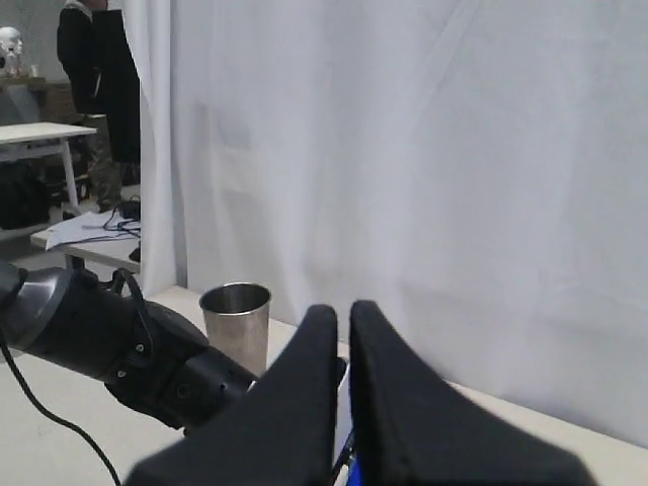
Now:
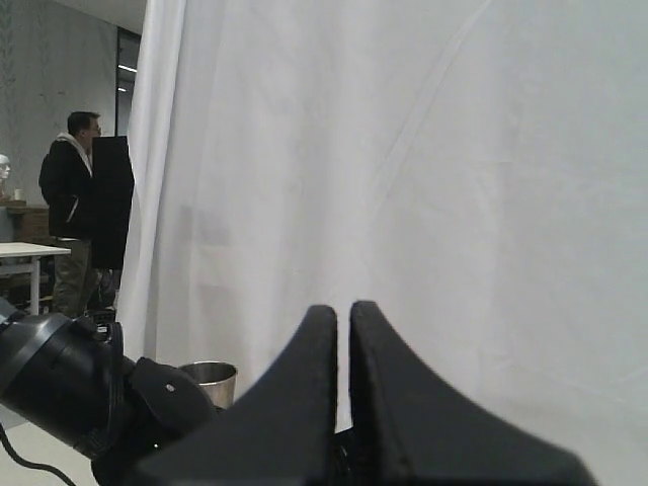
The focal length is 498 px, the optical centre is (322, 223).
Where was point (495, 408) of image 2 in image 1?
[555, 338]
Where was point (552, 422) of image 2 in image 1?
[621, 357]
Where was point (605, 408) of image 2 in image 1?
out of view
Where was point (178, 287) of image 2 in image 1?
[202, 192]
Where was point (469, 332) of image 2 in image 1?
[530, 257]
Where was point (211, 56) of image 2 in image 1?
out of view
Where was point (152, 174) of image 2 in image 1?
[157, 67]
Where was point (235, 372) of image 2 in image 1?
[268, 296]
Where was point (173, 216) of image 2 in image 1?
[187, 114]
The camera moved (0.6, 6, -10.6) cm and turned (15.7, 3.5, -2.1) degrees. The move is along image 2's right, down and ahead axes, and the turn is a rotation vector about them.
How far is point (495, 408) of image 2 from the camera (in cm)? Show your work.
Same point in image 1: (555, 338)
Lens distortion: small
With the camera's turn undone = (555, 338) rotated by (-15.7, -3.5, 2.1) degrees = (535, 499)
Parallax in y = 499 - 408 = 91 px
Pixels from centre = 499 - 223 = 276 px
Depth = (focal length * move down - pixels from centre * move ahead) / parallax = (498 * 6 - 276 * (-10.6)) / 91 = (2988 - (-2925.6)) / 91 = 5913.6 / 91 = 65.0 cm
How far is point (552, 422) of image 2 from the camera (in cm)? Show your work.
Same point in image 1: (621, 357)
Lens distortion: small
With the camera's turn undone = (621, 357) rotated by (-15.7, -3.5, 2.1) degrees = (606, 523)
Parallax in y = 523 - 422 = 101 px
Pixels from centre = 523 - 223 = 300 px
Depth = (focal length * move down - pixels from centre * move ahead) / parallax = (498 * 6 - 300 * (-10.6)) / 101 = (2988 - (-3180)) / 101 = 6168 / 101 = 61.1 cm
